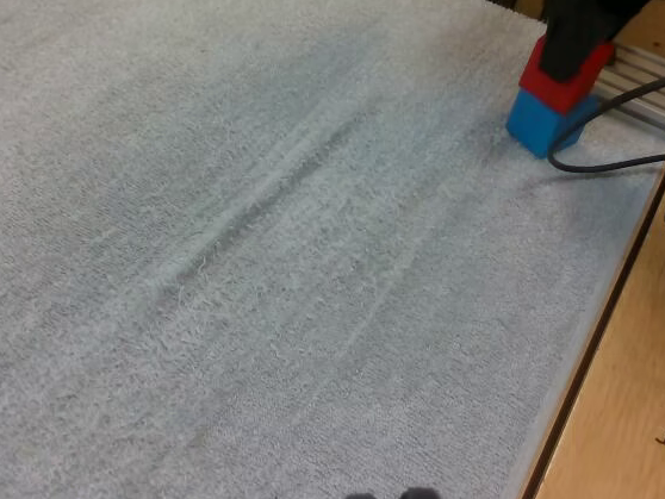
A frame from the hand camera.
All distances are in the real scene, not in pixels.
The straight-line distance between the spot at pixel (533, 268) and the spot at pixel (392, 226) is 93 millimetres.
The segment joining the spot at pixel (389, 295) and the blue cube seen at (547, 118) has a length of 186 millimetres.
The depth at the red cube seen at (561, 94) is 492 millimetres.
Measured in 3D, the distance from the red cube seen at (561, 94) to the spot at pixel (32, 173) is 347 millimetres.
The distance of the spot at pixel (455, 225) from the spot at pixel (495, 20) is about 246 millimetres.
As for the blue cube seen at (547, 118) and the spot at pixel (389, 295), the farther away is the blue cube seen at (547, 118).
The camera sees the spot at pixel (392, 226) at a depth of 467 millimetres.
